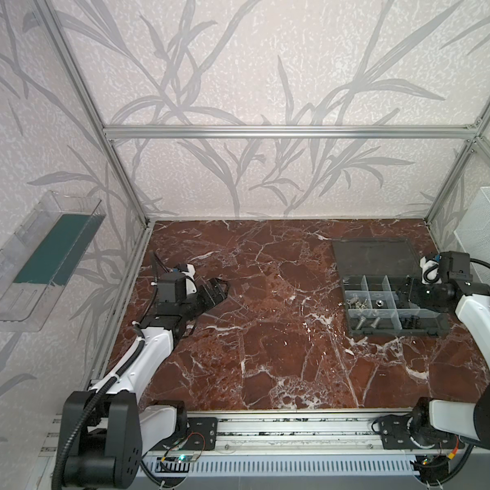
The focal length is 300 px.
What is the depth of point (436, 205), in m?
1.203
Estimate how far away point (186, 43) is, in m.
0.798
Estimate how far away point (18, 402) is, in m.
0.678
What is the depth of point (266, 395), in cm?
81.4
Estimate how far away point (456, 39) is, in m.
0.789
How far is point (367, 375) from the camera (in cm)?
84.8
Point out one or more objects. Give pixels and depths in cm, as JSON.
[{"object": "silver wing nut in box", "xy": [354, 302], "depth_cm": 96.2}, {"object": "aluminium base rail", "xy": [241, 431], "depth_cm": 76.8}, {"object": "aluminium rear crossbar", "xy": [472, 131], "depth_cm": 95.7}]
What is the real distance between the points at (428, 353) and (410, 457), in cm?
28.5
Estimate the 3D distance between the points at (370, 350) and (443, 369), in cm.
20.6
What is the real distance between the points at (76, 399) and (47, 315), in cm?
26.7
